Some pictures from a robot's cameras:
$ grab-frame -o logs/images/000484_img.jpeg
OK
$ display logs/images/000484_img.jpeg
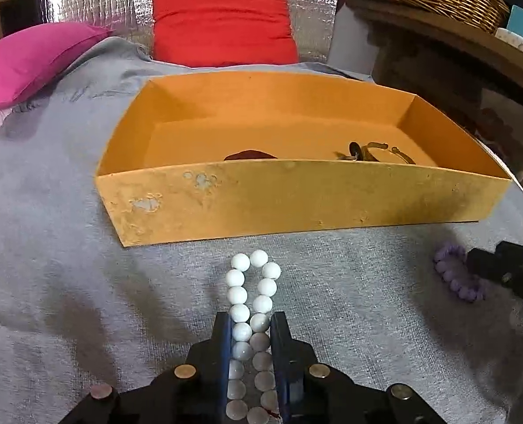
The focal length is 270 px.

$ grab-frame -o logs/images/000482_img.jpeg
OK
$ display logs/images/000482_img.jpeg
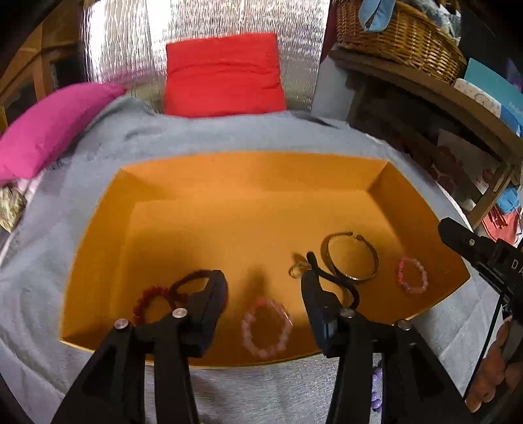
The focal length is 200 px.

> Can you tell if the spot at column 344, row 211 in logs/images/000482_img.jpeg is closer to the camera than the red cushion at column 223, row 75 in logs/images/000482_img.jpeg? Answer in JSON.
{"answer": true}
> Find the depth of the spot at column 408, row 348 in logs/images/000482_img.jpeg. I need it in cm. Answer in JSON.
{"answer_cm": 4.9}
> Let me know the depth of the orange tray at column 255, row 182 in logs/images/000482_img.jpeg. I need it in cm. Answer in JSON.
{"answer_cm": 24.3}
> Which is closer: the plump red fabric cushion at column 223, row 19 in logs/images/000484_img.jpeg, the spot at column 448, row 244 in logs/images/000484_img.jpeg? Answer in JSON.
{"answer": "spot at column 448, row 244 in logs/images/000484_img.jpeg"}
